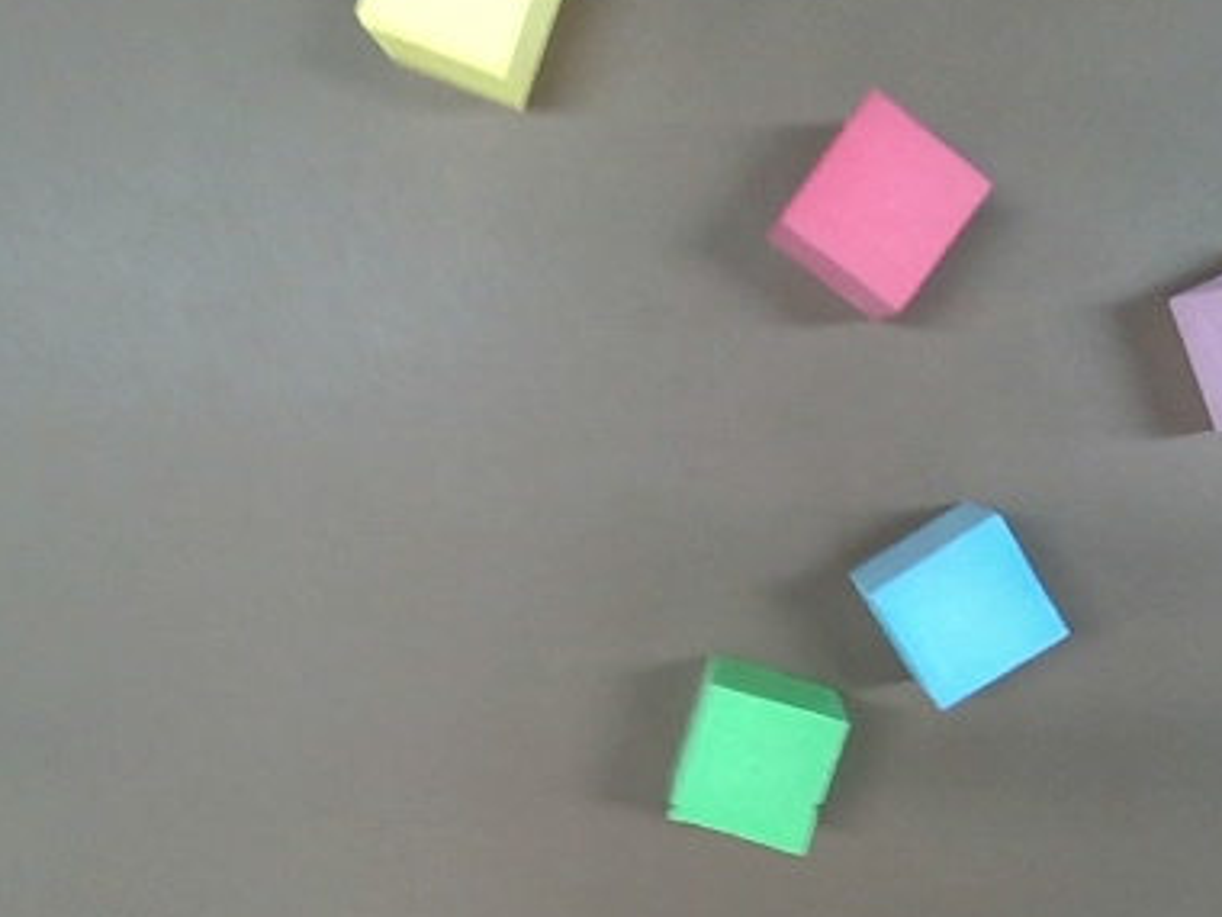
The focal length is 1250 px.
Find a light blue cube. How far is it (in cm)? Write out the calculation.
Location: (963, 606)
Opposite edges: (918, 533), (1003, 673)
Apparent size = √((1003 - 918)² + (673 - 533)²) = 164 px
True size ≈ 6.9 cm
Distance = focal length × true size / apparent size = 1250 × 6.9 / 164 = 52.6 cm
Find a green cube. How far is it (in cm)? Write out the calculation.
Location: (770, 731)
Opposite edges: (686, 733), (831, 776)
Apparent size = √((831 - 686)² + (776 - 733)²) = 151 px
True size ≈ 6.3 cm
Distance = focal length × true size / apparent size = 1250 × 6.3 / 151 = 52.2 cm
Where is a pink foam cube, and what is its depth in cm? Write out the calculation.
Location: (889, 194)
Opposite edges: (826, 281), (934, 137)
Apparent size = √((934 - 826)² + (281 - 137)²) = 180 px
True size ≈ 6.7 cm
Distance = focal length × true size / apparent size = 1250 × 6.7 / 180 = 46.5 cm
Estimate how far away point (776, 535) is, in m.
0.566
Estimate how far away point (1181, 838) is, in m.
0.589
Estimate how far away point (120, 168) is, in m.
0.541
